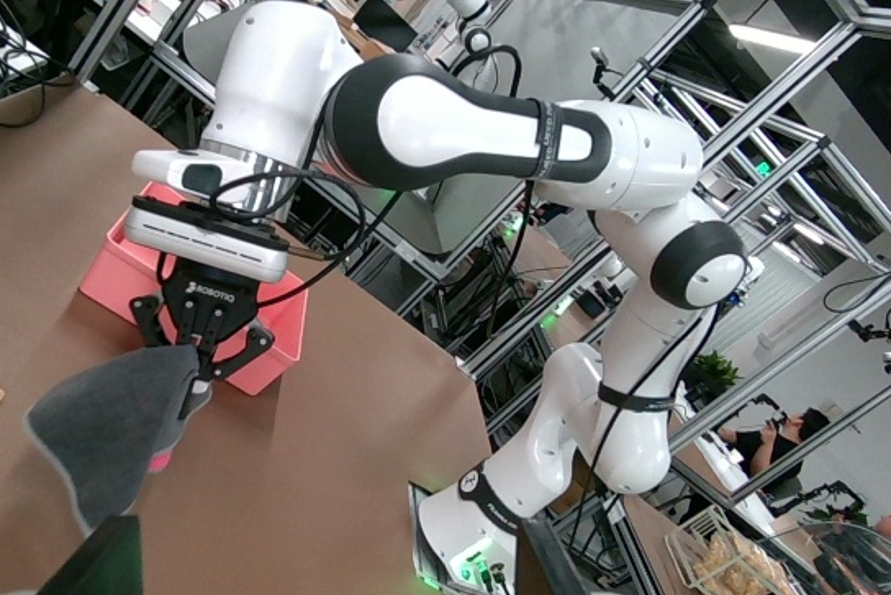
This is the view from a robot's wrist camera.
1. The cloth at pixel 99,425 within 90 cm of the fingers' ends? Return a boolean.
True
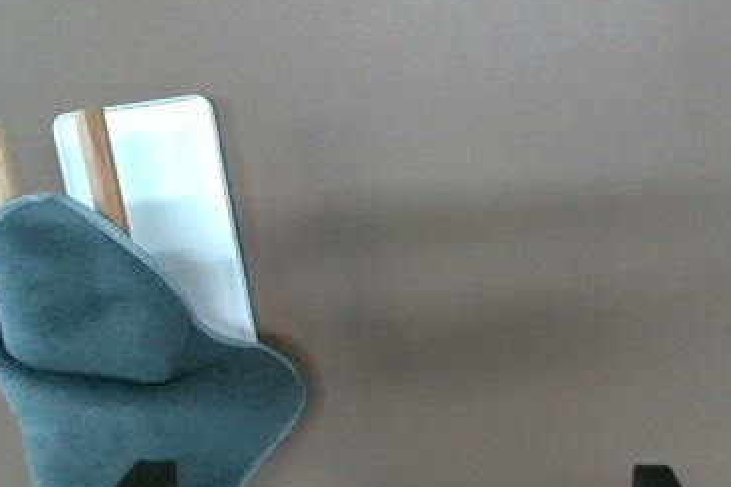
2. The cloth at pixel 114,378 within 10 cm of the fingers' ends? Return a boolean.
False
